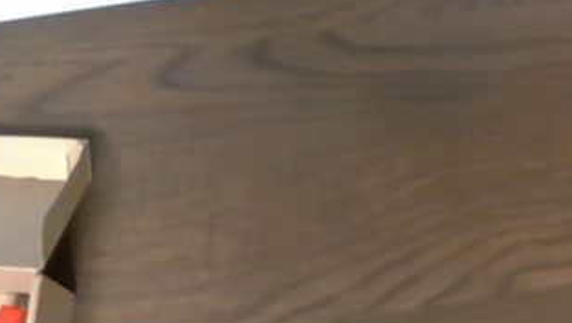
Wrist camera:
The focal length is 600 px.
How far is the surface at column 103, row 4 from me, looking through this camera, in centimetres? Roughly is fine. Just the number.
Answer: 62
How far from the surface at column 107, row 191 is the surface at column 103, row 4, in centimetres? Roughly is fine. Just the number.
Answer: 21
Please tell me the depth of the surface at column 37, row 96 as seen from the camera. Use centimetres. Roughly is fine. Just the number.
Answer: 58
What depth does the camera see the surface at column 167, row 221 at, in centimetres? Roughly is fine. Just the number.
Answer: 54
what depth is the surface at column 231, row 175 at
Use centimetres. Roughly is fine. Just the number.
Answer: 56
